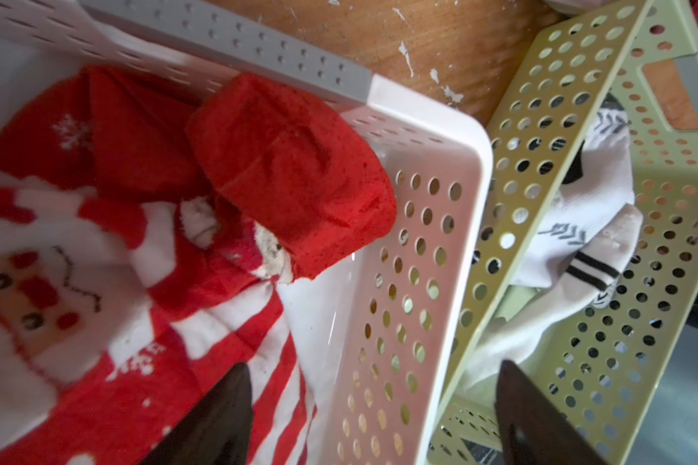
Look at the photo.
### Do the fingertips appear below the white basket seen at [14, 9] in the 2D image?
Yes.

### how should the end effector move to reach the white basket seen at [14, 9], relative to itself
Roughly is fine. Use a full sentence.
Seen from the gripper's frame, the fingertips reach the white basket seen at [14, 9] by moving 10cm left, 9cm up and 4cm forward.

